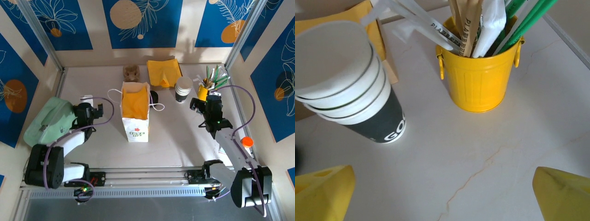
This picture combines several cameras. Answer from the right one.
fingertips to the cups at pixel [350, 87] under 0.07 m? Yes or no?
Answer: No.
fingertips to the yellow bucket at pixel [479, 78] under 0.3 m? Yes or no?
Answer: Yes.
